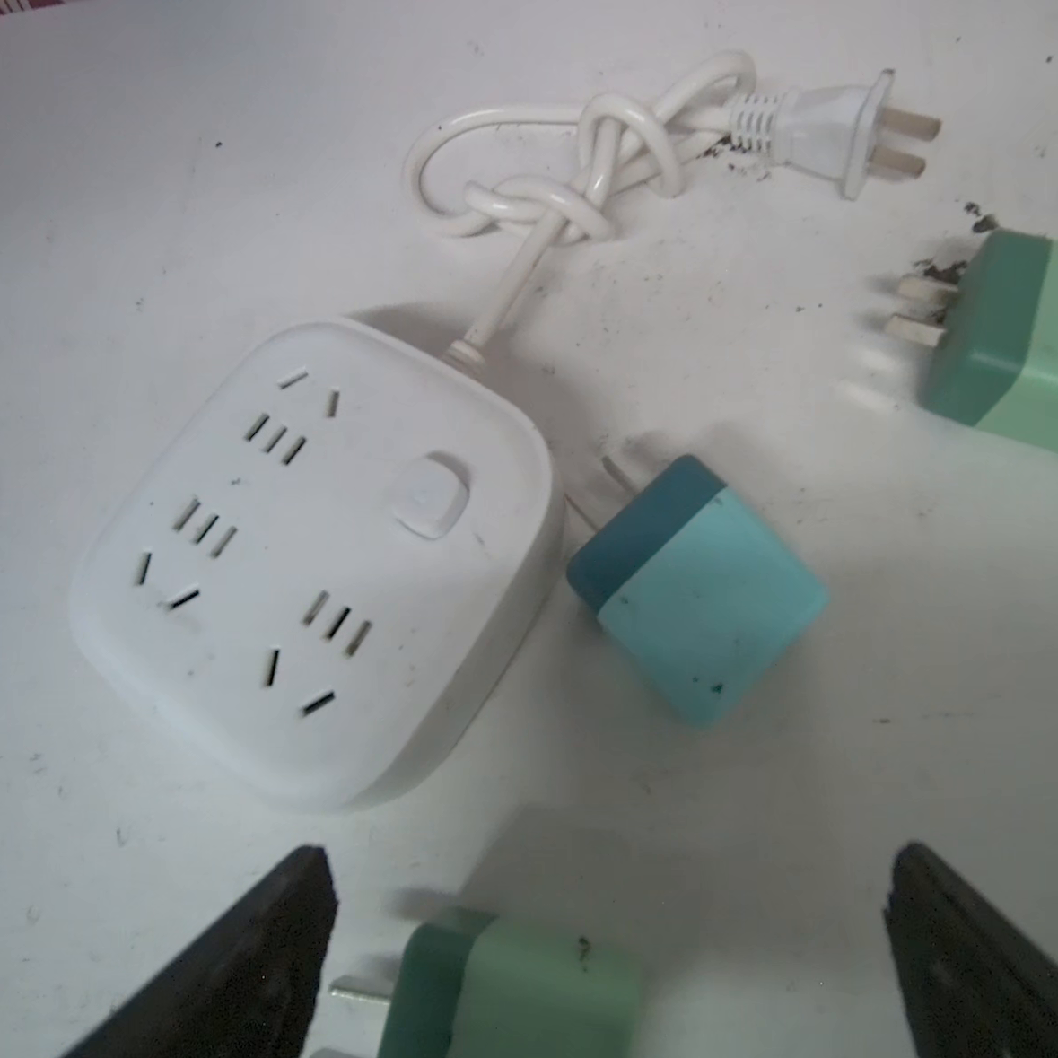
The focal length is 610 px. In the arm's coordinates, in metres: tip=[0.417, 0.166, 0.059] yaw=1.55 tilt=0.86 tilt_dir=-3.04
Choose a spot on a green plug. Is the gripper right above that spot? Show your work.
Green plug: at (526, 998)
Going straight down, the gripper lands at: (633, 848)
Error right in the image: about -0.018 m
Error up in the image: about -0.021 m
Image right, in the arm's axes = (cos(yaw), sin(yaw)) = (cos(1.55), sin(1.55)) = (0.021, 1.000)
Image up, in the arm's axes = (-sin(yaw), cos(yaw)) = (-1.000, 0.021)
Move = error right * image right + error up * image up = -0.018 * (0.021, 1.000) + (-0.021) * (-1.000, 0.021) = (0.021, -0.018) m
New position = tip + move = (0.417, 0.166) + (0.021, -0.018) = (0.438, 0.148) m
Distance to move = sqrt(0.021^2 + (-0.018)^2) = 0.028 m
Lined up (within 0.02 m)? 0.028 >= 0.02, so no
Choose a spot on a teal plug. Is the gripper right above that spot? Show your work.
Teal plug: at (692, 590)
Going straight down, the gripper lands at: (633, 848)
Error right in the image: about 0.016 m
Error up in the image: about 0.048 m
Image right, in the arm's axes = (cos(yaw), sin(yaw)) = (cos(1.55), sin(1.55)) = (0.021, 1.000)
Image up, in the arm's axes = (-sin(yaw), cos(yaw)) = (-1.000, 0.021)
Move = error right * image right + error up * image up = 0.016 * (0.021, 1.000) + 0.048 * (-1.000, 0.021) = (-0.048, 0.017) m
New position = tip + move = (0.417, 0.166) + (-0.048, 0.017) = (0.369, 0.183) m
Distance to move = sqrt((-0.048)^2 + 0.017^2) = 0.051 m
Lined up (within 0.02 m)? 0.051 >= 0.02, so no
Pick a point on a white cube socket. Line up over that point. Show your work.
White cube socket: at (310, 558)
Going straight down, the gripper lands at: (633, 848)
Error right in the image: about -0.068 m
Error up in the image: about 0.057 m
Image right, in the arm's axes = (cos(yaw), sin(yaw)) = (cos(1.55), sin(1.55)) = (0.021, 1.000)
Image up, in the arm's axes = (-sin(yaw), cos(yaw)) = (-1.000, 0.021)
Move = error right * image right + error up * image up = -0.068 * (0.021, 1.000) + 0.057 * (-1.000, 0.021) = (-0.058, -0.067) m
New position = tip + move = (0.417, 0.166) + (-0.058, -0.067) = (0.359, 0.099) m
Distance to move = sqrt((-0.058)^2 + (-0.067)^2) = 0.089 m
Lined up already (within 0.02 m)? 0.089 >= 0.02, so no
